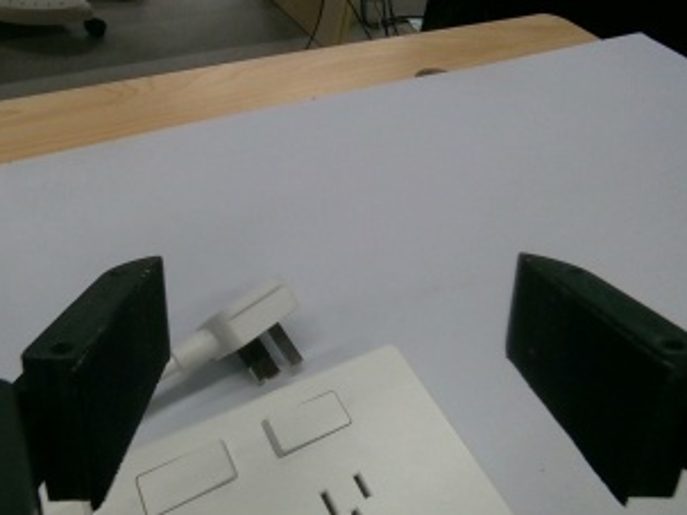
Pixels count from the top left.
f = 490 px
Depth-wise, of pixel (416, 232) and pixel (57, 473), the nearer is pixel (57, 473).
Pixel (162, 398) is at a depth of 19.2 centimetres.
Of pixel (402, 123) and pixel (497, 429), the camera is farther from pixel (402, 123).
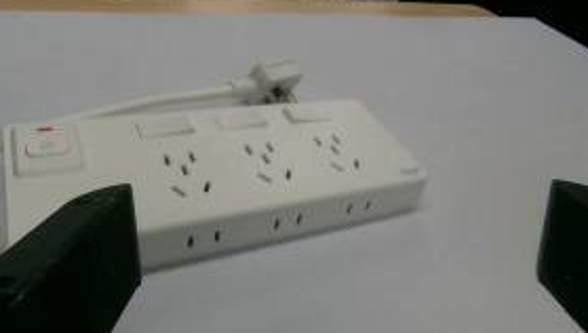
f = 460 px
Depth-wise, of pixel (169, 279) and pixel (555, 100), the nearer is pixel (169, 279).
Pixel (60, 95) is at a depth of 29.2 centimetres.
Of pixel (350, 41) and pixel (243, 272), the camera is farther from pixel (350, 41).
